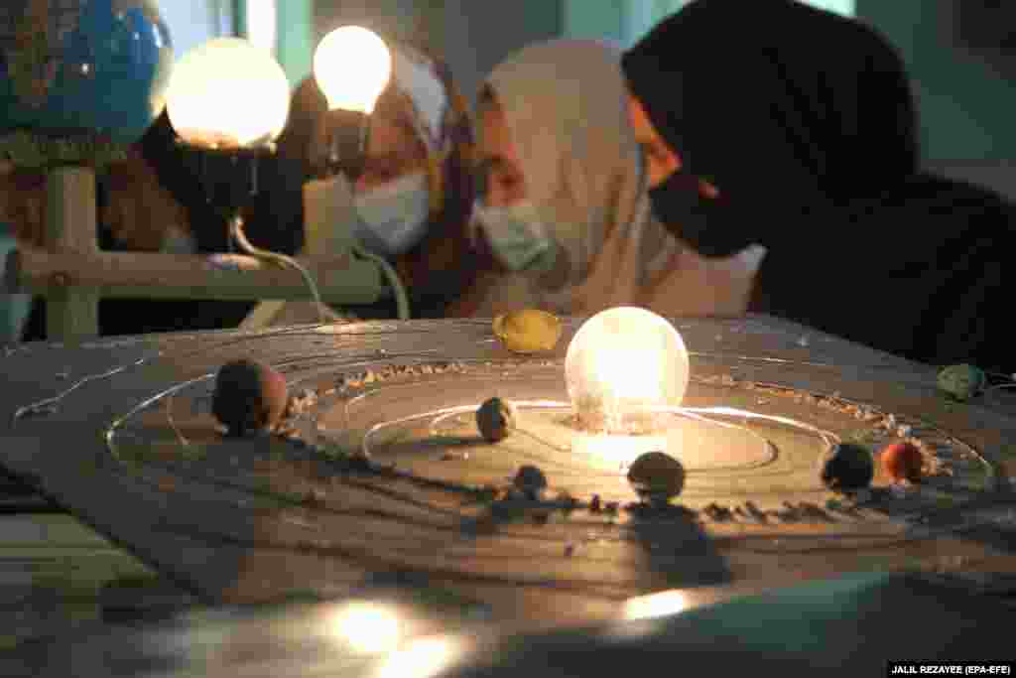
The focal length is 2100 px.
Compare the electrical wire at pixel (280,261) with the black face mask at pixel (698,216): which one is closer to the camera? The electrical wire.
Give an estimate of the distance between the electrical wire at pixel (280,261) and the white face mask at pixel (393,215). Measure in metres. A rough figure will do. 0.7 m.
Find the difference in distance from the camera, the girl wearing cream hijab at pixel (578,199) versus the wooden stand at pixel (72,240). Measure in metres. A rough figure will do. 0.8 m.
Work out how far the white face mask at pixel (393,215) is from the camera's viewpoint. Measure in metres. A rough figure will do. 2.5 m.
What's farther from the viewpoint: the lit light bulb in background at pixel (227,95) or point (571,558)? The lit light bulb in background at pixel (227,95).
